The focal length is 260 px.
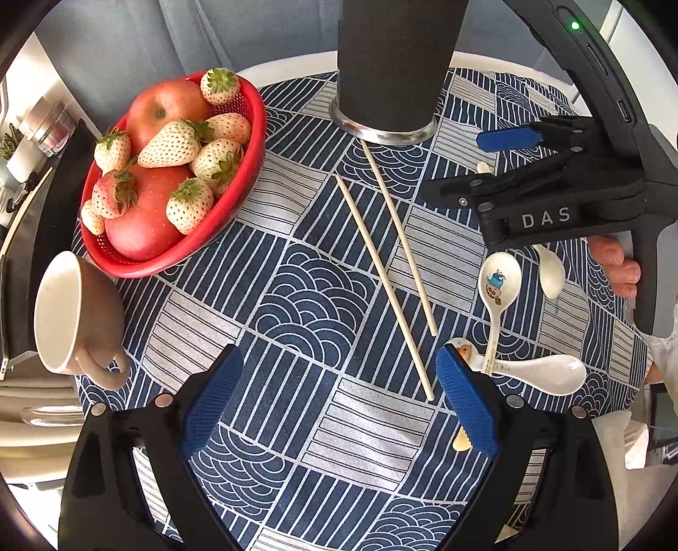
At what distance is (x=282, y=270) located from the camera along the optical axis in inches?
7.46

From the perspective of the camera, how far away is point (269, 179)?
0.696ft

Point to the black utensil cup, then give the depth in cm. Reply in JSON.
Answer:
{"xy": [398, 68], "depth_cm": 15.3}

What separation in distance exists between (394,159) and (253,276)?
6.49 inches

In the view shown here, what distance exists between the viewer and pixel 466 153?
0.23m

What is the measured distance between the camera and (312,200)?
0.684ft

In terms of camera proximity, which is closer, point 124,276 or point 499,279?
point 124,276

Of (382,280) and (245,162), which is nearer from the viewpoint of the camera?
(245,162)

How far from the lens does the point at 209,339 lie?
0.567 ft

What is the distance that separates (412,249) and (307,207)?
0.09 meters

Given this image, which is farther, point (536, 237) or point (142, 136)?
point (142, 136)

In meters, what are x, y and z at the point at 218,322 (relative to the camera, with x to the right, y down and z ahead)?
(-0.088, 0.034, 0.177)

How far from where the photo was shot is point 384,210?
8.10 inches

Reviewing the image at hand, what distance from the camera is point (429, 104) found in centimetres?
19.9

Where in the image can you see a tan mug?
(72, 314)

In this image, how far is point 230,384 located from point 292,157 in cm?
20.1

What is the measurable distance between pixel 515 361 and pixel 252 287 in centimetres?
21.1

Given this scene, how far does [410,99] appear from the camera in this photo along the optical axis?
18.3 centimetres

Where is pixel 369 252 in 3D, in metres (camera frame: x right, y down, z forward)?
(0.023, -0.017, 0.193)
